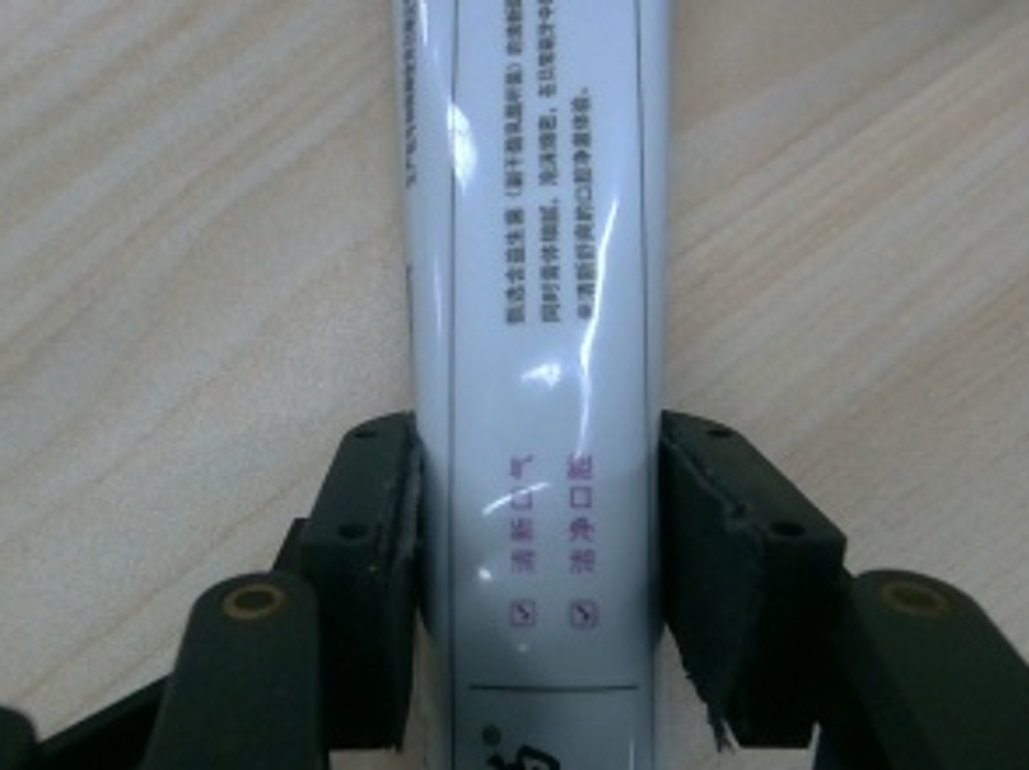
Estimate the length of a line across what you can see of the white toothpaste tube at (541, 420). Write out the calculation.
Actual span ≈ 2.5 cm
Edge pixels: (418, 420), (656, 420)
Apparent span = 656 - 418 = 238 px
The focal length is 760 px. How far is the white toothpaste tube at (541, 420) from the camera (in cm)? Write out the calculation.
Distance from the camera = focal length · actual span / apparent span = 760 · 2.5 / 238 = 8.0 cm
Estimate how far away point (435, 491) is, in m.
0.082
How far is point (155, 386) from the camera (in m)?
0.113
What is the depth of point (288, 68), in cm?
11.7
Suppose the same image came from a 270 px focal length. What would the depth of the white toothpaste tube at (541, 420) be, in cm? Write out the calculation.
Distance from the camera = focal length · actual span / apparent span = 270 · 2.5 / 238 = 2.8 cm
